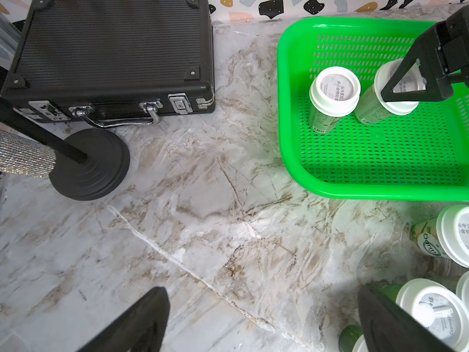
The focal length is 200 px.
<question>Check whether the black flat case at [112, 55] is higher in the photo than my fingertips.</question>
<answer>Yes.</answer>
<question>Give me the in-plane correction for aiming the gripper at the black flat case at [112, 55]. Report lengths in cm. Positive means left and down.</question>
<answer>(+23.3, -11.4)</answer>
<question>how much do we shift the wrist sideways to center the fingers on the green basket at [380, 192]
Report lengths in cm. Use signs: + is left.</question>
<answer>-13.0</answer>
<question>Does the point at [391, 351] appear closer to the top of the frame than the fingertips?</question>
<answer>No.</answer>
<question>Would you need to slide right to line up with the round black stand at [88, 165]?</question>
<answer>No.</answer>
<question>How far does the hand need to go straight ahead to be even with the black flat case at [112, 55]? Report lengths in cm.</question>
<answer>29.5</answer>
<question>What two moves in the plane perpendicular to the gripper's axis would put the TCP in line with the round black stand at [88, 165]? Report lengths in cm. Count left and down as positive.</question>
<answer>(+26.1, +2.5)</answer>
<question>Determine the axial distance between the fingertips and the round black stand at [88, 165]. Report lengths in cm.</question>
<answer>21.4</answer>
